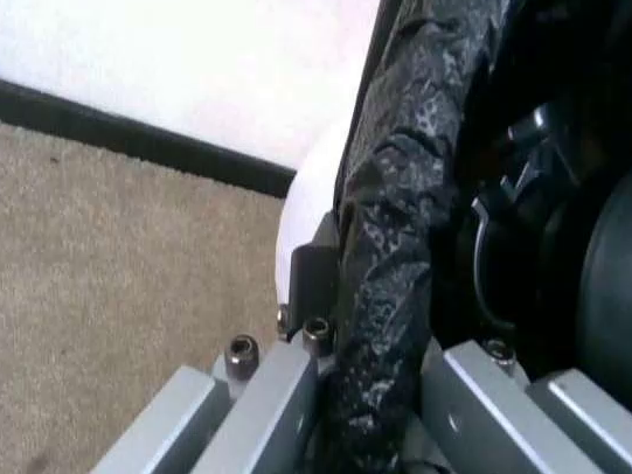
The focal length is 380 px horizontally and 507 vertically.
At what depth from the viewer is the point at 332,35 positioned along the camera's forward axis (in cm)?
47.3

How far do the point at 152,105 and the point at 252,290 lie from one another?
0.237 meters

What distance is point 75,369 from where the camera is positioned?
404 millimetres

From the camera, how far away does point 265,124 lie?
557 millimetres

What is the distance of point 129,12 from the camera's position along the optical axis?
0.412 m

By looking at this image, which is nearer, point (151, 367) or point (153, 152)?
point (151, 367)

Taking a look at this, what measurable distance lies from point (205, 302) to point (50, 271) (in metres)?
0.182

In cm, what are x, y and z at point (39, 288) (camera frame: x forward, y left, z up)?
(42.0, 31.4, -4.4)

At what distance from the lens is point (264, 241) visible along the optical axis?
0.610 meters

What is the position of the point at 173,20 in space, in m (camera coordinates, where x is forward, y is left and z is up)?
(0.428, 0.163, 0.186)

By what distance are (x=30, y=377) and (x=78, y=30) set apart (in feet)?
0.938

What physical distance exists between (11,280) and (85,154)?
0.522 feet

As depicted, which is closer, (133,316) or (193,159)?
(133,316)

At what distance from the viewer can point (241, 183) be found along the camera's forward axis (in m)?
0.624

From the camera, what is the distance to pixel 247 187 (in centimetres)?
63.1

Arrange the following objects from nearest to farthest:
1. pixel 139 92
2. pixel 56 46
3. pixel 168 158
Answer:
1. pixel 56 46
2. pixel 139 92
3. pixel 168 158

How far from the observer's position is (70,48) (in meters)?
0.428
